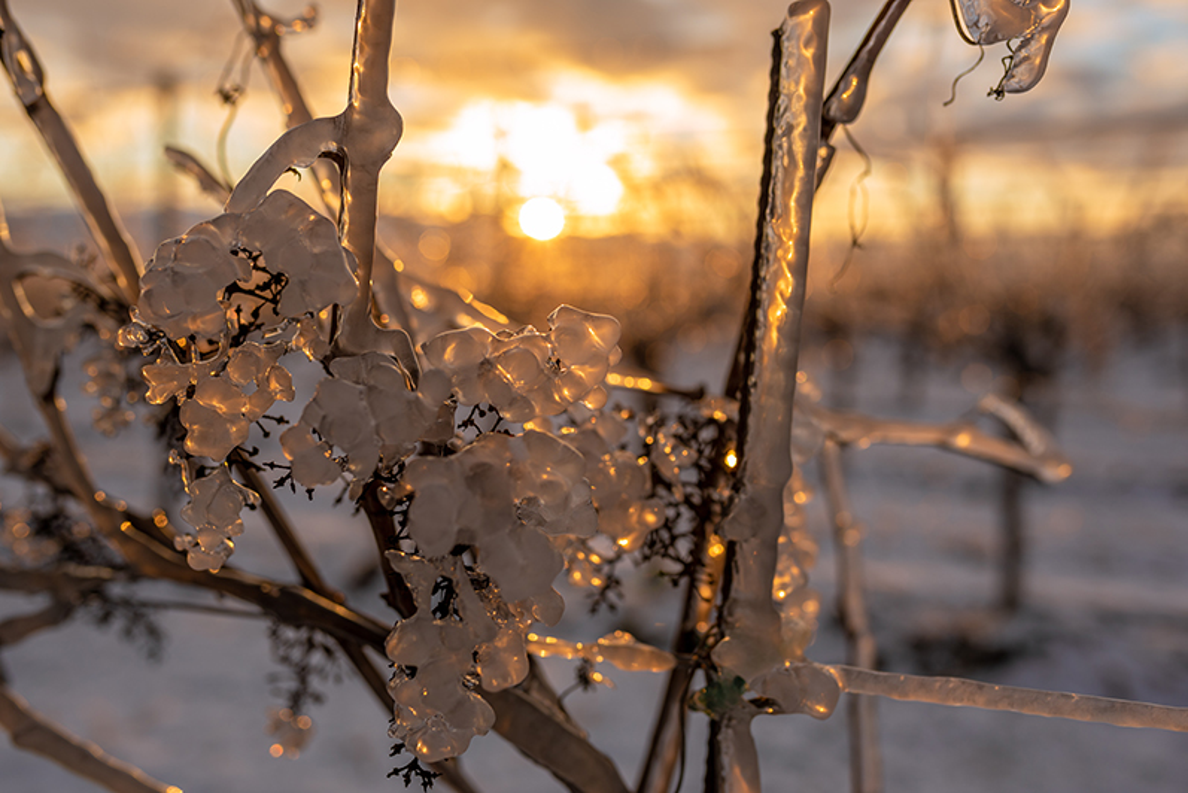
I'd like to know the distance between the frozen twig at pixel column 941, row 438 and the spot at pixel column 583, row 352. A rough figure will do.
roughly 9 inches

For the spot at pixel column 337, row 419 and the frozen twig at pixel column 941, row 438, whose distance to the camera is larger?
the frozen twig at pixel column 941, row 438

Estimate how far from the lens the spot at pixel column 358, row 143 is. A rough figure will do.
roughly 8 inches

